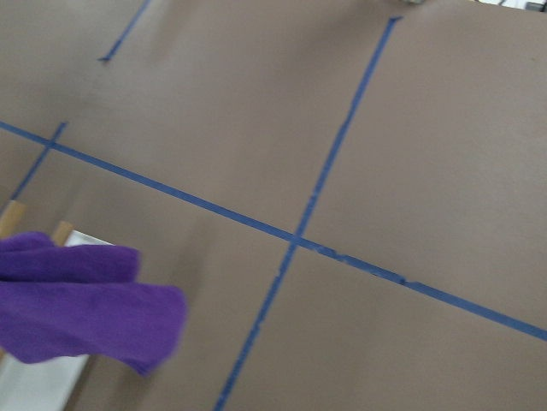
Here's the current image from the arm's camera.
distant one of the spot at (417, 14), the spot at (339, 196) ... the spot at (417, 14)
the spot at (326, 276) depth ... 0.441 meters
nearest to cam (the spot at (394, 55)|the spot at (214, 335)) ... the spot at (214, 335)
